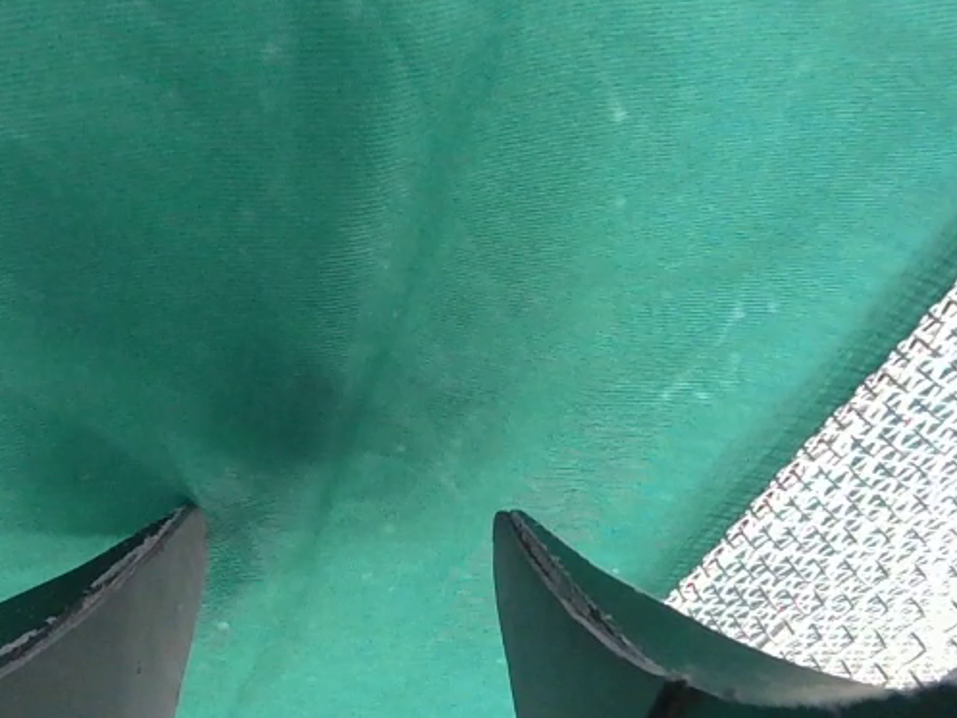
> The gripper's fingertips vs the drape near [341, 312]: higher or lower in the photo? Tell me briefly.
In the photo, the gripper's fingertips appear lower than the drape near [341, 312].
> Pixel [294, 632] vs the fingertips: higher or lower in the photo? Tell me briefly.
In the photo, pixel [294, 632] appears lower than the fingertips.
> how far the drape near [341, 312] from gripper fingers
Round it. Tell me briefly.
Approximately 4 cm.
